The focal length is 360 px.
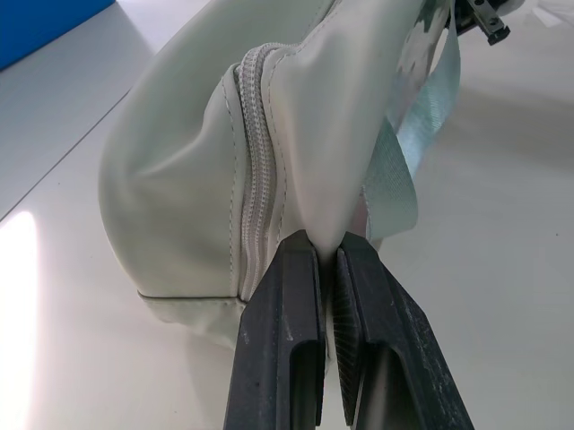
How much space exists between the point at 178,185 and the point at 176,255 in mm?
27

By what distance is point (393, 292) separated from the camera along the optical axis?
69mm

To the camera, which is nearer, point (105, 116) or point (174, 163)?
point (174, 163)

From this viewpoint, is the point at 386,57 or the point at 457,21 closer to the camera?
the point at 386,57

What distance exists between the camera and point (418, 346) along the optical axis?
0.061 m

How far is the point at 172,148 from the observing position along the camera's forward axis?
0.358ft

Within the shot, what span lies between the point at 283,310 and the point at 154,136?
0.243 ft

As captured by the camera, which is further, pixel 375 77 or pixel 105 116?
pixel 105 116

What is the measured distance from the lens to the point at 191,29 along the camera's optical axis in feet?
0.407

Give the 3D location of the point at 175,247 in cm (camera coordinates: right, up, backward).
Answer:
(-3.7, -1.1, -11.7)

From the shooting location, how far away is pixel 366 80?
0.086 meters

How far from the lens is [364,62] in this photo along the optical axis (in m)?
0.087

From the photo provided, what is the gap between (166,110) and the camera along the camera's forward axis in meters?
0.113

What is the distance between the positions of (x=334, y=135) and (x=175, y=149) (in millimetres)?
52

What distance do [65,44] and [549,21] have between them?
0.543 meters

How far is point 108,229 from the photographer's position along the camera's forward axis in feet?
0.380

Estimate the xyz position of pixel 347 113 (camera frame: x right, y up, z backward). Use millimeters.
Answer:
(15, 25, -84)
